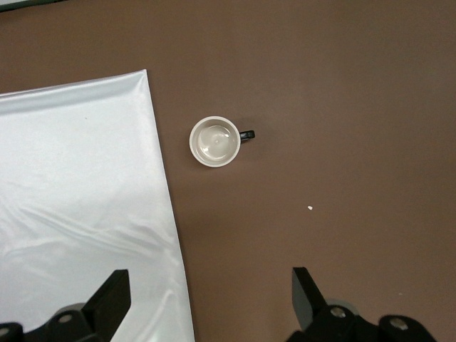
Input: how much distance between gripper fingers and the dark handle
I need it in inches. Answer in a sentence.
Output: Distance from the claw tips to the dark handle is estimated at 16.0 in.
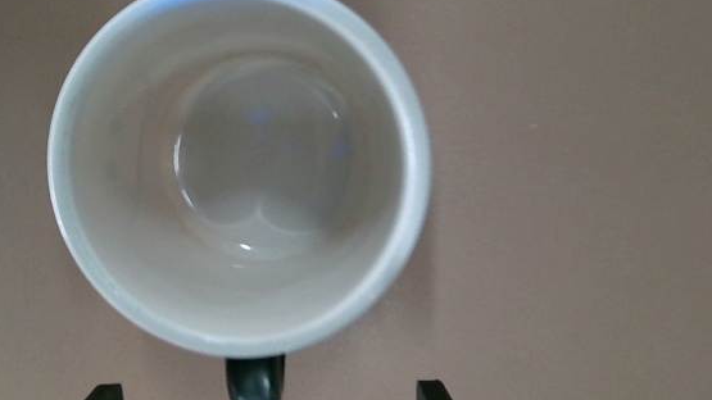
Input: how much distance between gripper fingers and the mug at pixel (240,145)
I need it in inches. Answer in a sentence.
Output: Distance from the claw tips to the mug is estimated at 3.9 in.
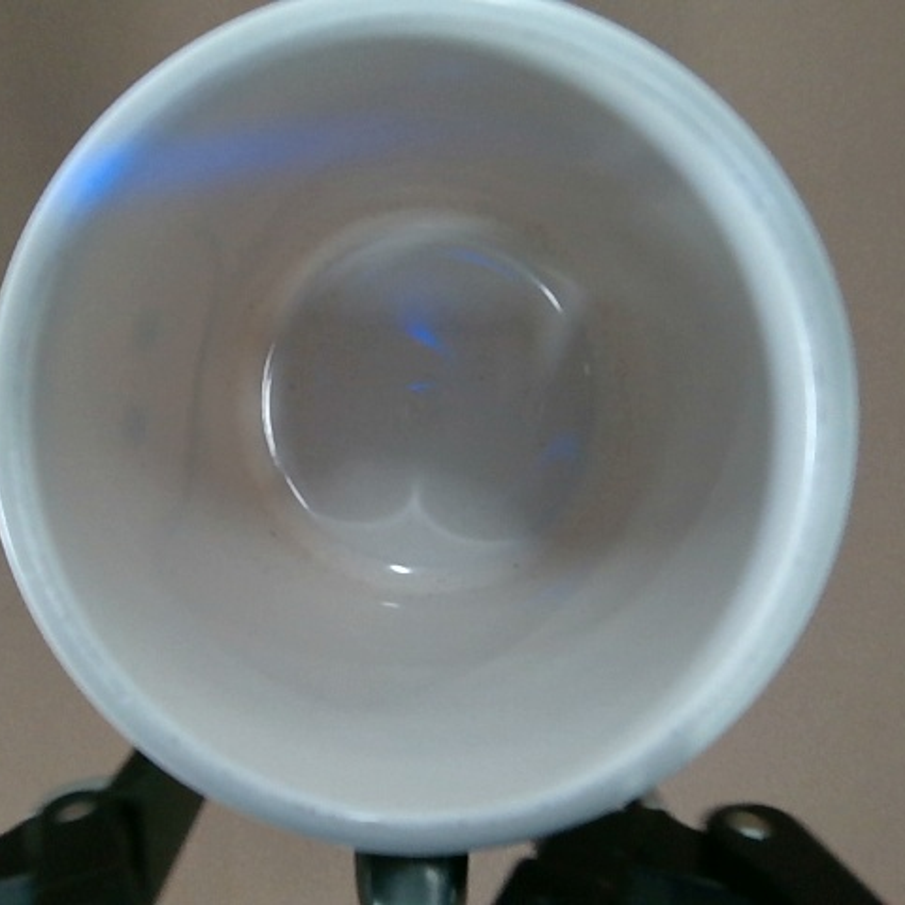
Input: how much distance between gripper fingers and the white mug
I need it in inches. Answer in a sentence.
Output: Distance from the claw tips to the white mug is estimated at 2.9 in.
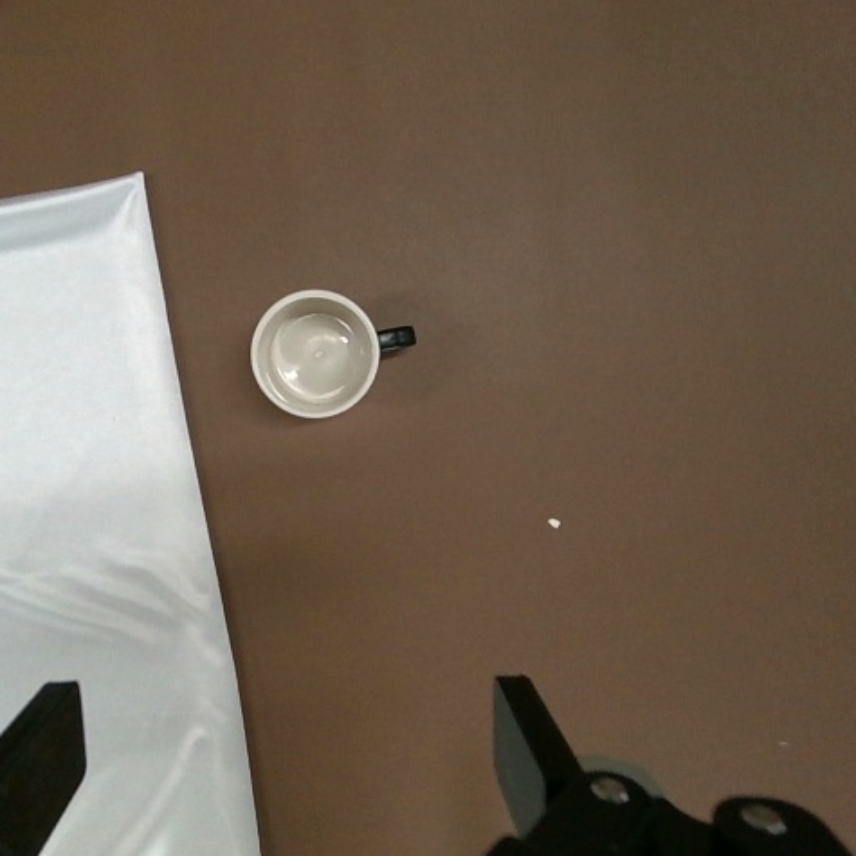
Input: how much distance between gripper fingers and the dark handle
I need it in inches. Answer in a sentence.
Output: Distance from the claw tips to the dark handle is estimated at 15.7 in.
